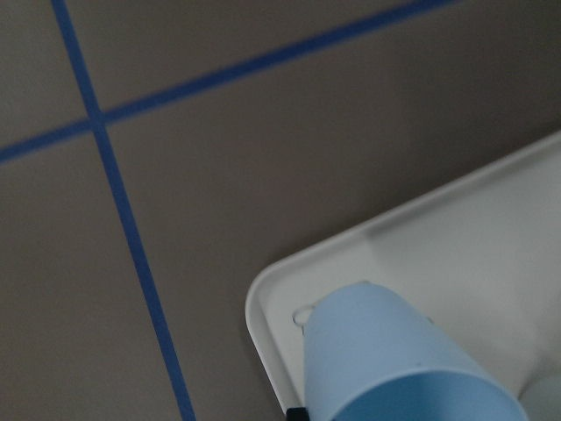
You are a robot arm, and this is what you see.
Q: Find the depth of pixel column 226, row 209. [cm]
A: It's roughly 29.6 cm from the lens.
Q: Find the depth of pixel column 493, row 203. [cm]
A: It's roughly 29.1 cm from the lens.
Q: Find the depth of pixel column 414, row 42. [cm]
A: It's roughly 30.4 cm from the lens.
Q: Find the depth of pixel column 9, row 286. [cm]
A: It's roughly 30.5 cm from the lens.
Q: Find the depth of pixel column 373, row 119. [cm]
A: It's roughly 29.9 cm from the lens.
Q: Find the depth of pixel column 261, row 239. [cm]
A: It's roughly 29.3 cm from the lens.
